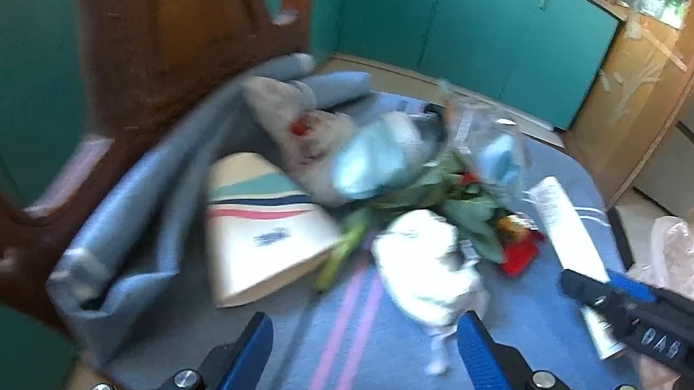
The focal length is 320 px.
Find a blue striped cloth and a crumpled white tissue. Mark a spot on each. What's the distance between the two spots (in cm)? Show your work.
Blue striped cloth: pixel (408, 389), depth ≈ 16.3 cm
Crumpled white tissue: pixel (428, 265), depth ≈ 17.9 cm
Gap across the image ≈ 7.1 cm
Depth gap = 17.9 - 16.3 = 1.6 cm
Distance = sqrt(gap across the image^2 + depth gap^2) = sqrt(7.1^2 + 1.6^2) = 7.3 cm
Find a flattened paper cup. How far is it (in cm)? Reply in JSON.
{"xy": [263, 239], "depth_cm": 18.2}
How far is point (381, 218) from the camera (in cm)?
20.7
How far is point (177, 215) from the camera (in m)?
0.148
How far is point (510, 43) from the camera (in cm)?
115.5
